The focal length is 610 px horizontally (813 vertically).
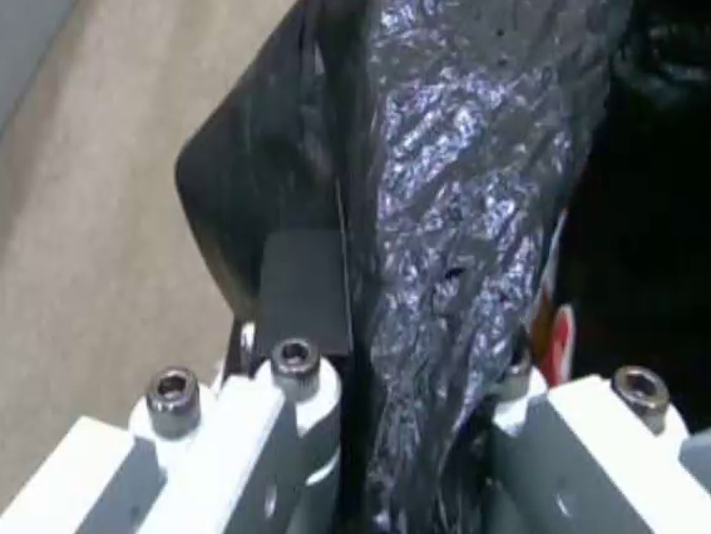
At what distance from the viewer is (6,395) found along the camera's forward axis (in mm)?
508

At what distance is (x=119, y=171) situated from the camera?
23.82 inches

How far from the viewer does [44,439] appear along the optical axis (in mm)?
494

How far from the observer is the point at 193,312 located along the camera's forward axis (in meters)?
0.544

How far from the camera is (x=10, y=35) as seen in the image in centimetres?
59.6

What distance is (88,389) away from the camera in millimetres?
512

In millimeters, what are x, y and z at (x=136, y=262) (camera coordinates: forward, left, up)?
(563, 206, 3)

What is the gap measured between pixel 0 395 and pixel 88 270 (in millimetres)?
108

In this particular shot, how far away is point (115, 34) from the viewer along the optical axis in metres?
0.684

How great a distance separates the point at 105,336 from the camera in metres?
0.532

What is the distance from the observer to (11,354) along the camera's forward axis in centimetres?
52.3

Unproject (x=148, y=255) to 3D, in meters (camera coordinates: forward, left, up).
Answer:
(0.566, 0.195, 0.009)

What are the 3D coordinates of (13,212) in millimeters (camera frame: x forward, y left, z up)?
(582, 338, 40)
